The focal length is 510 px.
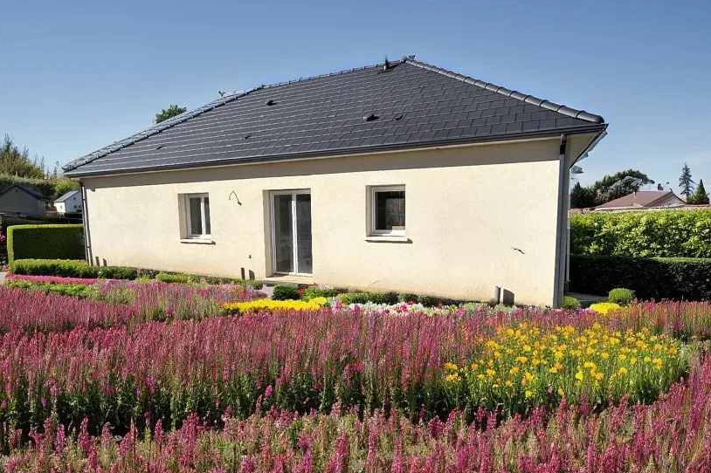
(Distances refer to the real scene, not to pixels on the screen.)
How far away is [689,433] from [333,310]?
4.68 metres

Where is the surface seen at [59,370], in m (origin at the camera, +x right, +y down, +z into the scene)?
(-2.19, 0.99, 3.73)

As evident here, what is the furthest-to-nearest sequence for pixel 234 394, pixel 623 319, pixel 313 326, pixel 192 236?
pixel 192 236 > pixel 623 319 > pixel 313 326 > pixel 234 394

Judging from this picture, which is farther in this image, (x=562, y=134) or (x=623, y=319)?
(x=562, y=134)

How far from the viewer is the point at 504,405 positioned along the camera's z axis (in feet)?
12.4

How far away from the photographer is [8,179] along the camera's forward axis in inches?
1049

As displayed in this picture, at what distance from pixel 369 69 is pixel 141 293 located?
9854 millimetres

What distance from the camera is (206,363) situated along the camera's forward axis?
13.0 ft

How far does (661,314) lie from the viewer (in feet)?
22.2

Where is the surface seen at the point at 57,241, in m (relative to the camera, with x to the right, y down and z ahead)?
(-10.67, 0.17, 18.08)

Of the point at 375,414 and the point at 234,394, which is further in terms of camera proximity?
the point at 234,394

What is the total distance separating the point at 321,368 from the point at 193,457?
1.58 metres

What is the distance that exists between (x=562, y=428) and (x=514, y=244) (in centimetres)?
679

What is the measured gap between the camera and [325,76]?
1599cm

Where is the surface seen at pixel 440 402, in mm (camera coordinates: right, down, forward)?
(672, 1316, 4021)

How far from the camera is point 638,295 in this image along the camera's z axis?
37.1 ft

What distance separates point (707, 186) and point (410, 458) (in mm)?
62910

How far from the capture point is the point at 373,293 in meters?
10.3

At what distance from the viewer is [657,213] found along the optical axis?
42.5 feet

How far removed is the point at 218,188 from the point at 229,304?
19.9 ft

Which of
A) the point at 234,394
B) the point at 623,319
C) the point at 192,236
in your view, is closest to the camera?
the point at 234,394

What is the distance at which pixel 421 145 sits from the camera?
1013cm

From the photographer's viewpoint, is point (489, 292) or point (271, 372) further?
point (489, 292)
